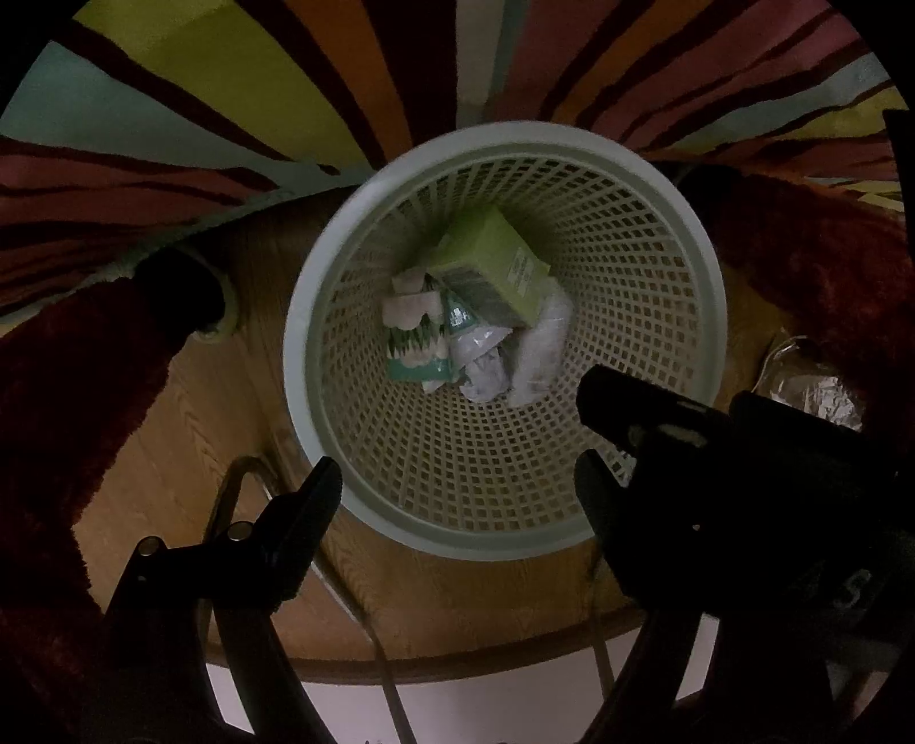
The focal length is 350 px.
1. Please work out how wide the green box is.
0.093 meters
